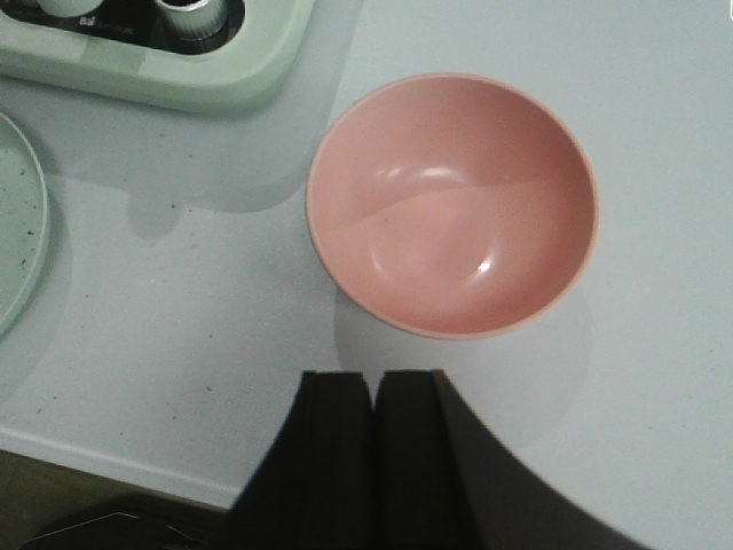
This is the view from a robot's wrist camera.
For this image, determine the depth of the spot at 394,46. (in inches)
roughly 14.2 in
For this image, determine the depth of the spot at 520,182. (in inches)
roughly 11.3 in
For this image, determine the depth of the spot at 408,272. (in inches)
roughly 11.8 in
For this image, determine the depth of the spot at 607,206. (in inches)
roughly 12.6 in
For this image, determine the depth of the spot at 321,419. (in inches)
roughly 3.7 in
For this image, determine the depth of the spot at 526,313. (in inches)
roughly 10.1 in
